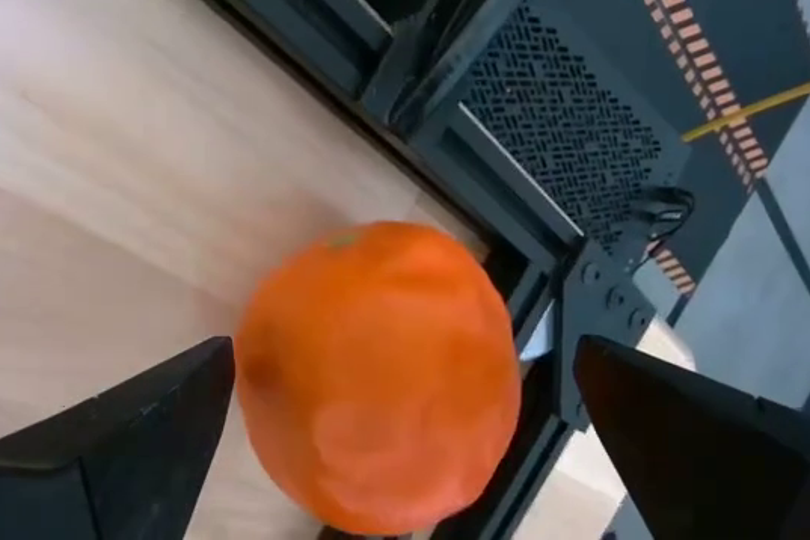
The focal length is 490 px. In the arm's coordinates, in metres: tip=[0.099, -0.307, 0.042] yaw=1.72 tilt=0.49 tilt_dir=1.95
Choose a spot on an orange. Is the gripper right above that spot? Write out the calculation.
Orange: at (377, 373)
Spot straight below the gripper: (402, 352)
Gap right in the picture: about -0.008 m
Gap up in the picture: about -0.003 m
Picture right, in the arm's axes = (cos(yaw), sin(yaw)) = (cos(1.72), sin(1.72)) = (-0.149, 0.989)
Picture up, in the arm's axes = (-sin(yaw), cos(yaw)) = (-0.989, -0.149)
Move = gap right * picture right + gap up * picture up = -0.008 * (-0.149, 0.989) + (-0.003) * (-0.989, -0.149) = (0.004, -0.007) m
Goal = tip + move = (0.099, -0.307) + (0.004, -0.007) = (0.103, -0.314) m
Length of the move = sqrt(0.004^2 + (-0.007)^2) = 0.008 m
Lined up (within 0.02 m)? 0.008 < 0.02, so yes
